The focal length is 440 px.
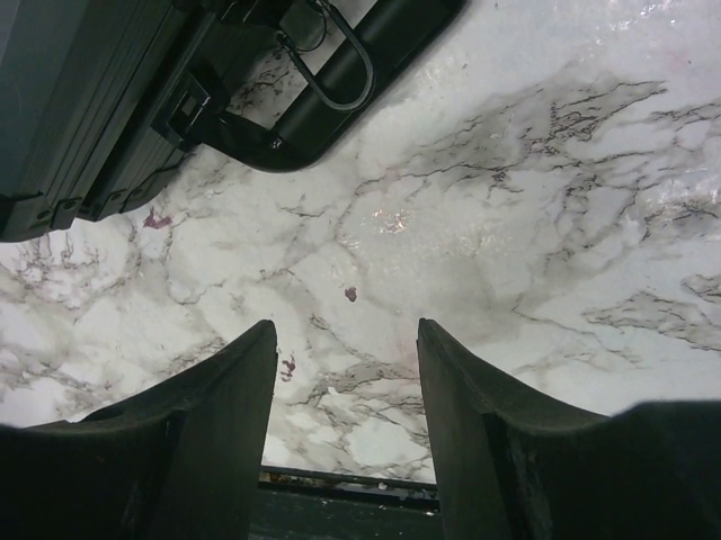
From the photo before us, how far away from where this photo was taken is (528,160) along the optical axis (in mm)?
191

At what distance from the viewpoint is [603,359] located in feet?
0.69

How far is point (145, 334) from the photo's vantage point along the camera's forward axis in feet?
1.16

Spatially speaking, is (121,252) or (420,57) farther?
(121,252)

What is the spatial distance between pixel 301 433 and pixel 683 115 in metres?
0.29

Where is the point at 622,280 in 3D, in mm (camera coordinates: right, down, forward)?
(115, 3, 194)

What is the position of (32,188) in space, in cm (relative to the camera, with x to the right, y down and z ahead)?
(-13.9, -3.6, 18.3)

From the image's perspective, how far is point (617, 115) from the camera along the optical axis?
17.1 cm

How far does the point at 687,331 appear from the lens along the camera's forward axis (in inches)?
7.53

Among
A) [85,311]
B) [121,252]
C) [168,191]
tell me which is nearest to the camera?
[168,191]

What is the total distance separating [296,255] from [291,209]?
0.03 meters

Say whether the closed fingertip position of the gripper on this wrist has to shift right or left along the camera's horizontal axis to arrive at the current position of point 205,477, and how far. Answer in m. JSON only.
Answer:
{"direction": "left", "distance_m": 0.023}

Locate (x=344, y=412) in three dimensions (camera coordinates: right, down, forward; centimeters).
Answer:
(-1.3, 9.3, 29.6)

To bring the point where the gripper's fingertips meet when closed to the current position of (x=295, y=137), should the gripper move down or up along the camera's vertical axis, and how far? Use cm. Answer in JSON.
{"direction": "up", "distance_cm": 8.3}

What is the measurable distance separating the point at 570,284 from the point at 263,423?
0.15 m

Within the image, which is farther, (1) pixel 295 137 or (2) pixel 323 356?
(2) pixel 323 356

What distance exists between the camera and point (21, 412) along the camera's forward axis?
51.2 cm

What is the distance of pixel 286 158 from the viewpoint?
21.3cm

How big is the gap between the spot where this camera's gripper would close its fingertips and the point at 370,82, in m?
0.10

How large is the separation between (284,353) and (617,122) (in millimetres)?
228

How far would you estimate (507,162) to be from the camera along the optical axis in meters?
0.20

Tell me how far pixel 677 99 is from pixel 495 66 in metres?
0.07

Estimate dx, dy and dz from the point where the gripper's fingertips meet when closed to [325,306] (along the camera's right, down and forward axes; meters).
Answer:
(-0.018, 0.001, 0.118)

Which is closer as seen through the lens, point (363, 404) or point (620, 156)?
point (620, 156)

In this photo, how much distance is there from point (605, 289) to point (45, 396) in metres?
0.54

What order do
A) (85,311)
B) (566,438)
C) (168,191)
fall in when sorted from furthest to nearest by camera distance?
(85,311) > (168,191) > (566,438)

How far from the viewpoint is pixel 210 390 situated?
0.09m
